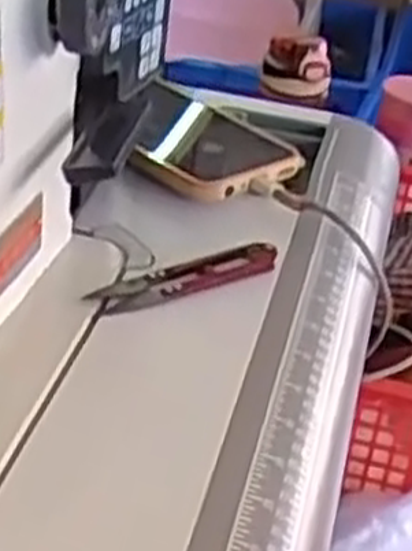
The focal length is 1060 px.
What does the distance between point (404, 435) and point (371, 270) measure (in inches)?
6.81

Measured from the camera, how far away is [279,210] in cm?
57.5

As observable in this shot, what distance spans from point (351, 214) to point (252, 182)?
0.207 feet

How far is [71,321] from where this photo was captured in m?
0.483

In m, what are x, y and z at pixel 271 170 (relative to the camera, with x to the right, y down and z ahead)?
(0.036, -0.056, 0.597)

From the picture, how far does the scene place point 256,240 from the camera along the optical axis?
54.8cm

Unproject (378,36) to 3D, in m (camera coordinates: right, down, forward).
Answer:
(0.315, -0.433, 2.041)

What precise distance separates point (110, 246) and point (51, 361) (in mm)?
88

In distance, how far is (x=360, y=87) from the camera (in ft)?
5.567

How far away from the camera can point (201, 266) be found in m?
0.520

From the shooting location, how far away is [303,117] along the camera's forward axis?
684 millimetres

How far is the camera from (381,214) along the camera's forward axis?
0.634 m

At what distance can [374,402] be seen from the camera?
675 mm

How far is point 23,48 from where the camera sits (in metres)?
0.435

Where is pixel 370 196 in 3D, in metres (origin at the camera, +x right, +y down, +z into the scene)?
(0.096, -0.045, 0.638)

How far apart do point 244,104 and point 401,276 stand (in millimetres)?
255
